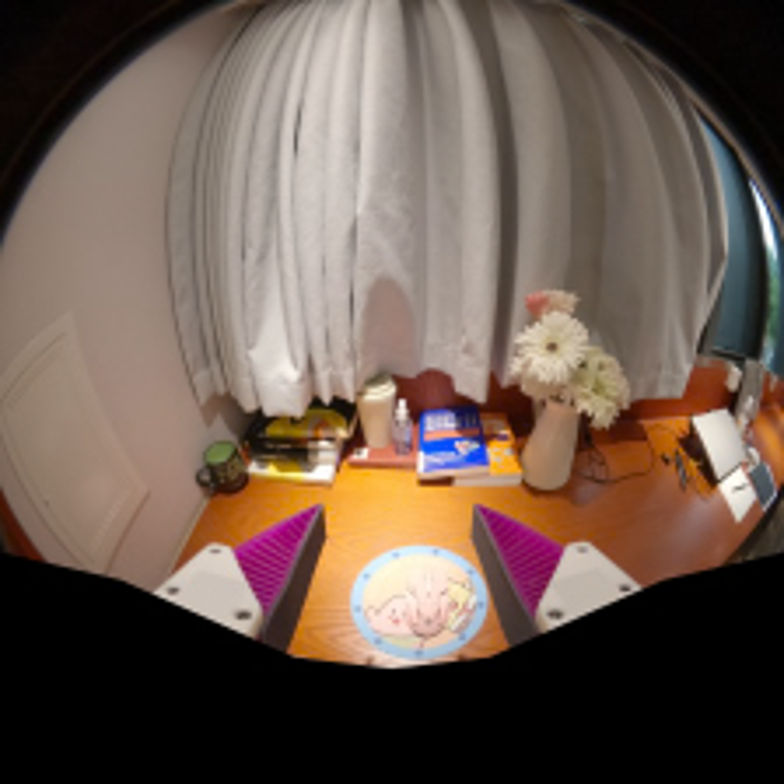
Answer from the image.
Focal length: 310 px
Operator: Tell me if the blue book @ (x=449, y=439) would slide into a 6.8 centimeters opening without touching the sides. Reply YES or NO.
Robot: NO
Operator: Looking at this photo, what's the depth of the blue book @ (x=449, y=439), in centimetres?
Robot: Its depth is about 66.4 centimeters.
